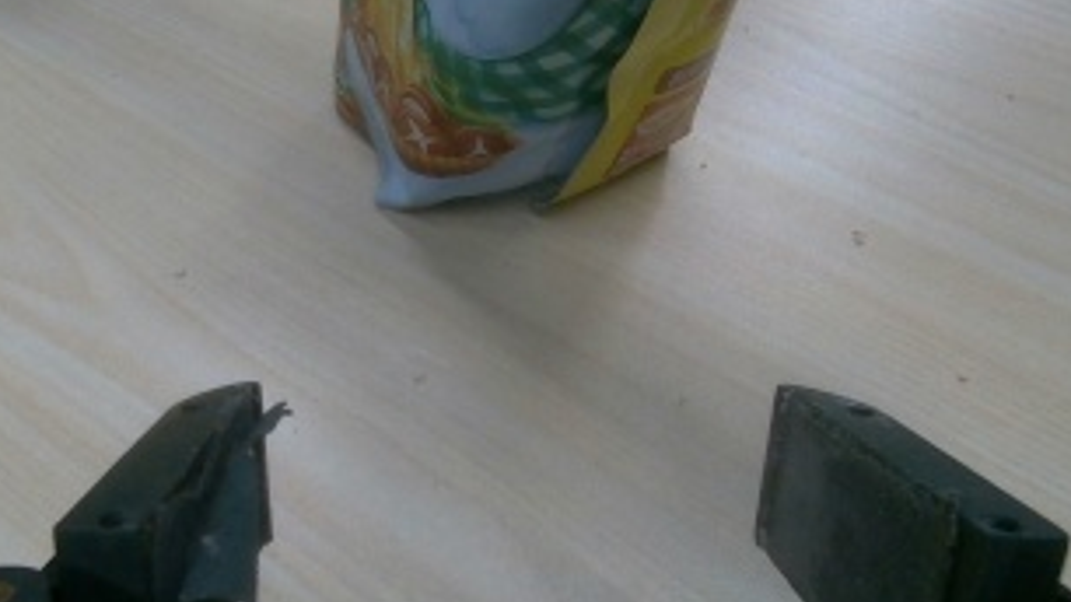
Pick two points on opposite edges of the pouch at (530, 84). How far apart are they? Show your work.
Physical size ~ 8.3 cm
Endpoints: (337, 84), (705, 84)
Apparent size = 705 - 337 = 368 px
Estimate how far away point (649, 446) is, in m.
0.147
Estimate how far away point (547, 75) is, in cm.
13.4
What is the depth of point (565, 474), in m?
0.145
